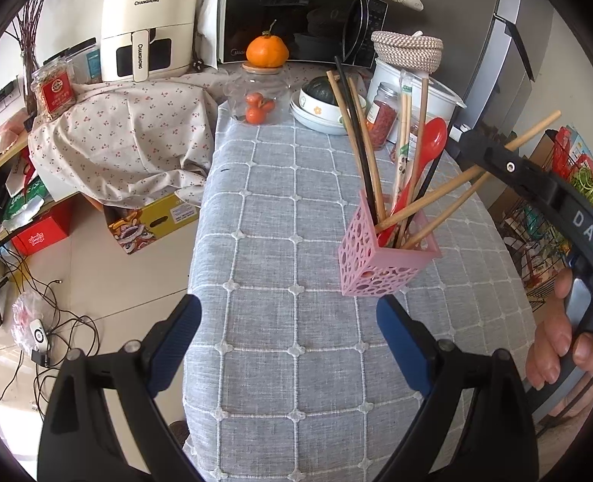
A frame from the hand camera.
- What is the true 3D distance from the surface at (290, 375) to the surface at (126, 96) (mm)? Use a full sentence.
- The surface at (290, 375) and the surface at (126, 96) sit about 578 mm from each other.
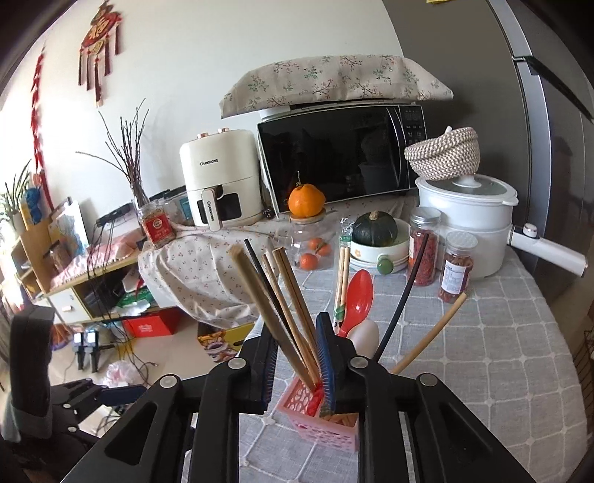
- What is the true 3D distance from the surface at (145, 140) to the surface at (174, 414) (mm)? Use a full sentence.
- The surface at (145, 140) and the surface at (174, 414) sit about 1049 mm from each other.
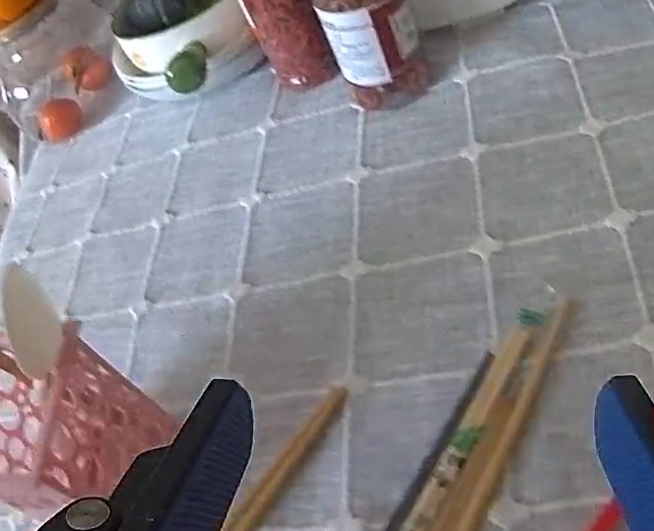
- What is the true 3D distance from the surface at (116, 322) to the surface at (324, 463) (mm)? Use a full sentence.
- The surface at (116, 322) and the surface at (324, 463) sit about 180 mm from each other.
